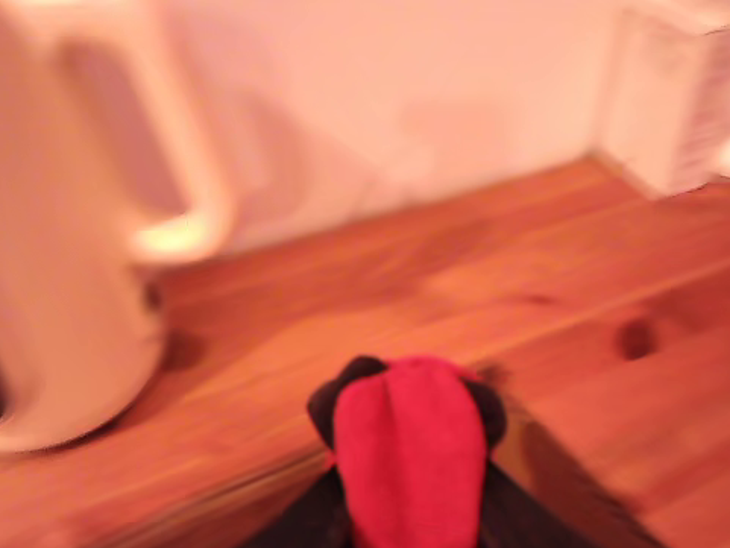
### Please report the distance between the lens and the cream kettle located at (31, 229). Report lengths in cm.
The depth is 32.8 centimeters.

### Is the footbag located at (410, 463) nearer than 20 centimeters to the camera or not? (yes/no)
Yes.

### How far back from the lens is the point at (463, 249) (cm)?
That's 55.8 centimeters.

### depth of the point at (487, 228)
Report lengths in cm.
57.9 centimeters.

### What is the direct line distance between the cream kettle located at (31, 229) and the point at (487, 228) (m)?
Roughly 0.362 meters in a straight line.

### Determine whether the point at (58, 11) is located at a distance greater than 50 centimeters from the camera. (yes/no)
No.

